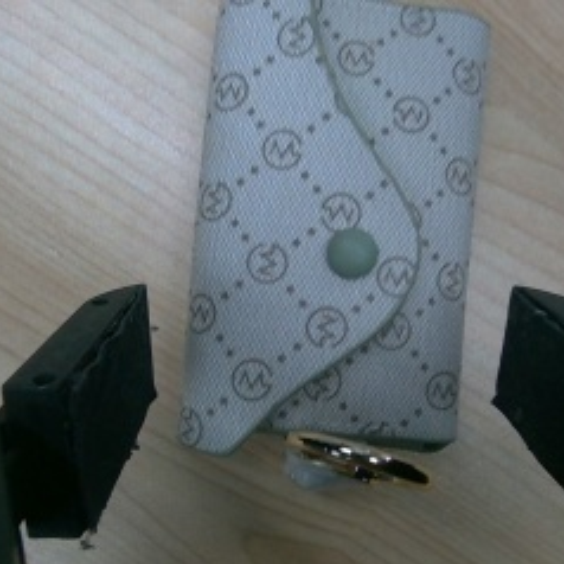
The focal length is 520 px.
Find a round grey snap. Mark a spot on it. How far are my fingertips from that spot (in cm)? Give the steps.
Where the fingertips would meet: pixel (321, 314), depth: about 11.2 cm
Round grey snap: pixel (354, 252), depth: about 10.6 cm
Forward = object depth - fingertip depth = 10.6 - 11.2 = -0.6 cm
Right of the fingertips: about 0.6 cm
Down from the fingertips: about -1.3 cm
Total distance = sqrt(forward^2 + right^2 + down^2) = sqrt((-0.6)^2 + 0.6^2 + (-1.3)^2) = 1.6 cm
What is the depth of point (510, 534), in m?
0.134
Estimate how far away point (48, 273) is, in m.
0.128
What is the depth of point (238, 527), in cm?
12.9
